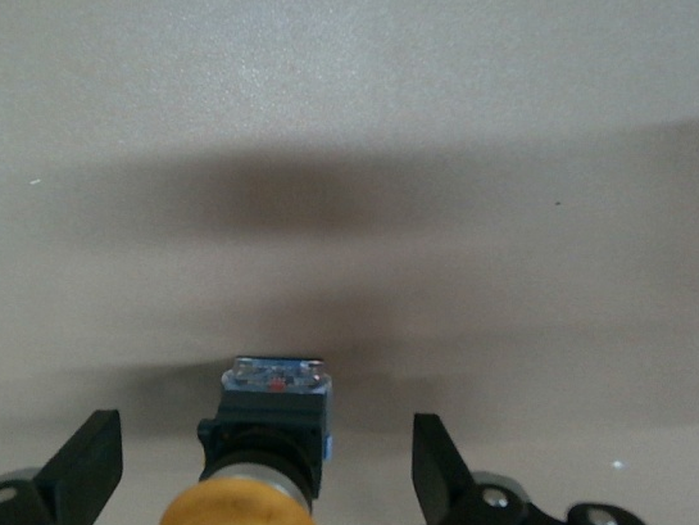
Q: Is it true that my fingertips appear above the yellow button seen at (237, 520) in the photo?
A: yes
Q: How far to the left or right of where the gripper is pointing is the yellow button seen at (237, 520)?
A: left: 0.004 m
